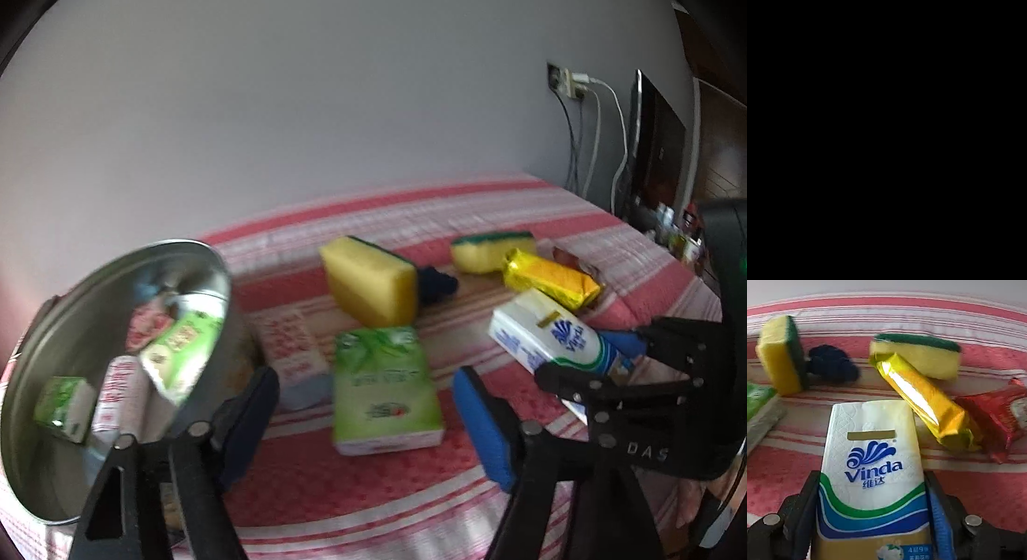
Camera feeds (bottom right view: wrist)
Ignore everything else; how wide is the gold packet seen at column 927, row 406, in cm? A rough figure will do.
2 cm

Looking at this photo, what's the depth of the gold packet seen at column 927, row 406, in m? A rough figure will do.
0.13 m

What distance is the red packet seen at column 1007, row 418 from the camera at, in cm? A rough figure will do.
12 cm

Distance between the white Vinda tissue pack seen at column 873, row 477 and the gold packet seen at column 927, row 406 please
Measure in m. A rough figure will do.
0.05 m

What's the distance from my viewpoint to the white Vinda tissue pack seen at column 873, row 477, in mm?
103 mm

